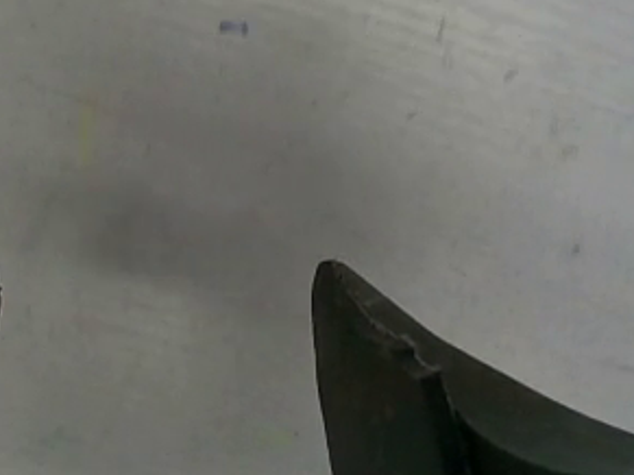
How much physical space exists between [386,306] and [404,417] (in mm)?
34

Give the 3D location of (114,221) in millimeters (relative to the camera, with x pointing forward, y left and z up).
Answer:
(208, 50, 4)

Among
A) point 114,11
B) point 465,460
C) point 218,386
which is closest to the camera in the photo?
point 465,460

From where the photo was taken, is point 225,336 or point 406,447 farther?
point 225,336

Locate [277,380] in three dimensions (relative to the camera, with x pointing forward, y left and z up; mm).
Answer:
(218, 10, -36)

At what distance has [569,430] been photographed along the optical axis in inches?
3.31

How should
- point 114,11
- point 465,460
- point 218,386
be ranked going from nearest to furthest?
point 465,460 → point 114,11 → point 218,386

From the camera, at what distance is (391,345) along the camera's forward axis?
0.353ft

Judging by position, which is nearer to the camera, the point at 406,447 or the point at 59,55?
the point at 406,447

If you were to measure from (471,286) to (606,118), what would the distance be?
5.0 cm

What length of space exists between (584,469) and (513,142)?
0.15 metres

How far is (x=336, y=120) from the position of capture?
205 millimetres

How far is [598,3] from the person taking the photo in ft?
0.66

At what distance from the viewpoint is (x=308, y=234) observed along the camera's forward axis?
21.1cm

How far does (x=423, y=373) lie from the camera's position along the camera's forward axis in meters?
0.10

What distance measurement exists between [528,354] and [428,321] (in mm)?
25

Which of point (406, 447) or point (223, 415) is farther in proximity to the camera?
point (223, 415)

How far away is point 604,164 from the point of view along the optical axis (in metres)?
0.21

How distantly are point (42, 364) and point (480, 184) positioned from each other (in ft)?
0.39

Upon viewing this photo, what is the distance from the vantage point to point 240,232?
0.21m

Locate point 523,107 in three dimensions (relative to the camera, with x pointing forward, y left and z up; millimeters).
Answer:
(206, -47, 30)

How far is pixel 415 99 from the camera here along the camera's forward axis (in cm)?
20.5

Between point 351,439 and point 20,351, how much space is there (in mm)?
125
